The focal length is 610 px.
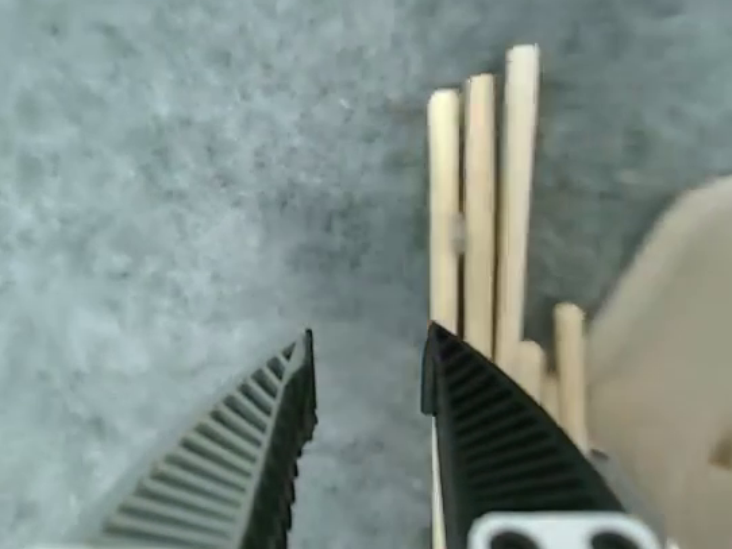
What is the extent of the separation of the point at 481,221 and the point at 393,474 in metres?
0.07

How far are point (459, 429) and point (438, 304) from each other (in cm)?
4.9

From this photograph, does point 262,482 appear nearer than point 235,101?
Yes

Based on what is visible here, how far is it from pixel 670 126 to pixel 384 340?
82 mm

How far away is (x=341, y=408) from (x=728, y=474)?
8.2 centimetres

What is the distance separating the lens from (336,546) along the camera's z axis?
156 mm

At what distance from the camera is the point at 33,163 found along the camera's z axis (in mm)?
132

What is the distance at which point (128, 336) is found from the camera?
142mm

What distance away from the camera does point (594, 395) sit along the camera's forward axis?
0.488 ft

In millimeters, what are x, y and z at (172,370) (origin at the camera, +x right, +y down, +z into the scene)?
(-46, 23, 145)

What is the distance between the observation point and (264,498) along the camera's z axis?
0.09m

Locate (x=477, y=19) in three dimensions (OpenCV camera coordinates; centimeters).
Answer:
(2.4, -5.4, 13.0)

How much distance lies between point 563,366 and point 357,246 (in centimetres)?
5.8

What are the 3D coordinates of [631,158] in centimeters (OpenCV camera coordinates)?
(6.1, -2.7, 13.9)

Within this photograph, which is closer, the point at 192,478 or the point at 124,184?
the point at 192,478

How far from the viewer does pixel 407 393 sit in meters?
0.15

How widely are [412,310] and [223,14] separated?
7.6 centimetres

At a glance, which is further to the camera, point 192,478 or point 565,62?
point 565,62

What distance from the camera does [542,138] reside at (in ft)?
0.45

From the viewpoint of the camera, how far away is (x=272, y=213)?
5.40 inches

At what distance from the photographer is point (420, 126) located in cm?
13.4
